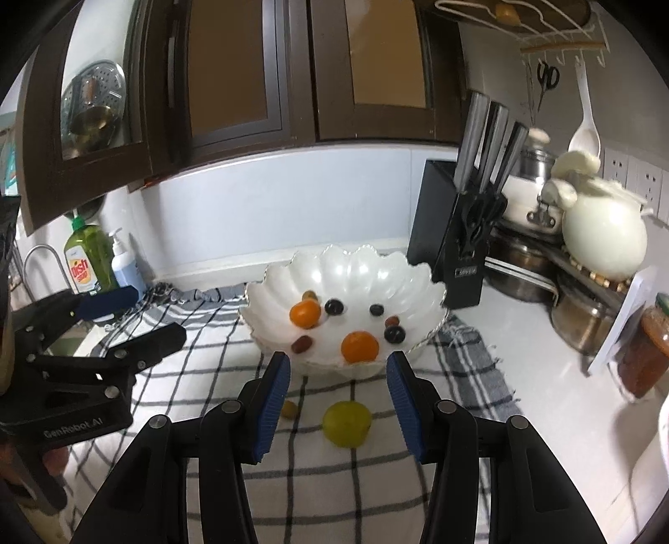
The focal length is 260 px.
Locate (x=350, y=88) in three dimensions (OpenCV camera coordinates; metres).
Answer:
(0.024, -0.407, 0.410)

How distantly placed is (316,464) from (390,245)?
430 millimetres

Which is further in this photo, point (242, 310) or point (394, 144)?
point (394, 144)

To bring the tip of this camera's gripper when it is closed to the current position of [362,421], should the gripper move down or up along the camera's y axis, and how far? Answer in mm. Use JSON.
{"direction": "down", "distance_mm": 83}

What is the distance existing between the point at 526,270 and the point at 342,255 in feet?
1.115

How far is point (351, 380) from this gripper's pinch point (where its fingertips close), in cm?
18.7

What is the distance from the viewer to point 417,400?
8.3cm

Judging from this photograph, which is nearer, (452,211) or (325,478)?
(325,478)

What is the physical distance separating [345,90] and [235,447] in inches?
22.49

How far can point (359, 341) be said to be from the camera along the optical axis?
0.974 feet

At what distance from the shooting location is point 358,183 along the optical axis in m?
0.460

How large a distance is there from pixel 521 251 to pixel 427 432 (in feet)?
1.399

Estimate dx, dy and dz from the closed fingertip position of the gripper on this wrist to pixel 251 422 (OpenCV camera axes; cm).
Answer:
(-2.9, 0.7, -5.6)

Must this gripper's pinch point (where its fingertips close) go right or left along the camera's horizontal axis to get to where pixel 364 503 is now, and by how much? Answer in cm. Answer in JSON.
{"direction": "right", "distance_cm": 2.2}

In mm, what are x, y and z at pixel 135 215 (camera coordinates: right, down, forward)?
(-435, -156, 408)

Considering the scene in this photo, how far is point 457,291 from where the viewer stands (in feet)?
1.256

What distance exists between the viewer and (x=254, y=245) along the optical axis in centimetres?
49.7

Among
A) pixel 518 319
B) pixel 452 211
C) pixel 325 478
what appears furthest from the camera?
pixel 518 319

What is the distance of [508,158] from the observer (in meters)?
0.246

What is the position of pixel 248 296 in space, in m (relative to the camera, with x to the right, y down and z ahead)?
(-0.131, 0.011, 0.357)

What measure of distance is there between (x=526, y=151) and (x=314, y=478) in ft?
1.813

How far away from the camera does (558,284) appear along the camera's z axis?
1.054 ft

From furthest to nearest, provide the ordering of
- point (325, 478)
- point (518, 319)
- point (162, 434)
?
point (518, 319) → point (325, 478) → point (162, 434)

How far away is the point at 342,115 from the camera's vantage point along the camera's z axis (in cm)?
44.1

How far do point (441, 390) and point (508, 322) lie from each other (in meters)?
0.195

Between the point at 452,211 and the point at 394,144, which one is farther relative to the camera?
the point at 394,144

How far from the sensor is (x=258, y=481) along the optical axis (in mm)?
189
